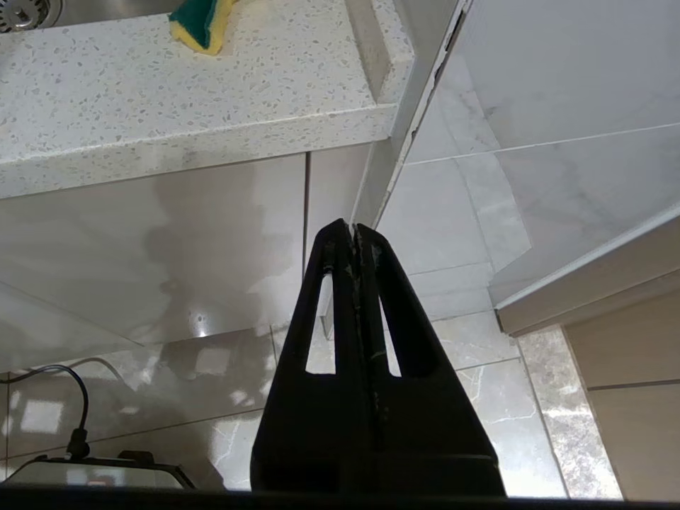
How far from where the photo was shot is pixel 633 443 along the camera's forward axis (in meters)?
0.872

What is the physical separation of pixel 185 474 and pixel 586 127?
0.937 metres

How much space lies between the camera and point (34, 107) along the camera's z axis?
25.9cm

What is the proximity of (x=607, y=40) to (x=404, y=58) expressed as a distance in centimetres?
11.4

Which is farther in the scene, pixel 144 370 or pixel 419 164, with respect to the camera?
pixel 144 370

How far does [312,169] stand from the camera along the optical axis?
0.374 m

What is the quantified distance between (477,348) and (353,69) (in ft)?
2.661

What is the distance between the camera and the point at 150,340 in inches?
35.10

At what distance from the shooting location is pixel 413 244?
52.9 cm

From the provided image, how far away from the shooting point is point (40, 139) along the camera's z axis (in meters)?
0.252

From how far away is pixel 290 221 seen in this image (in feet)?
1.557

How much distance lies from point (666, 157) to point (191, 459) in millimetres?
933

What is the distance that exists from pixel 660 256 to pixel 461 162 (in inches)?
16.46

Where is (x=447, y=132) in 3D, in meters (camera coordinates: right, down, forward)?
(0.072, -0.083, 0.313)

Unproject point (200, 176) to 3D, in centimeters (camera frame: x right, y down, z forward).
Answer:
(-10.9, -6.2, 34.9)

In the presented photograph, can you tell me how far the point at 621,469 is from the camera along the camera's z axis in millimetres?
921

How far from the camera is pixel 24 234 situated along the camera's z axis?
1.270 ft

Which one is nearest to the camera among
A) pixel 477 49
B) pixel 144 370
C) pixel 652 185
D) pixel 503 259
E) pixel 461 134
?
pixel 477 49

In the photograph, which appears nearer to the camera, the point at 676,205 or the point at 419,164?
the point at 419,164

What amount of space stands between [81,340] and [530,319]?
842 millimetres

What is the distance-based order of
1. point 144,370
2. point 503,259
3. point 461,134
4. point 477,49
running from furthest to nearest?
point 144,370
point 503,259
point 461,134
point 477,49

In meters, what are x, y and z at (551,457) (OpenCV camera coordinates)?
(0.420, 0.405, 0.932)
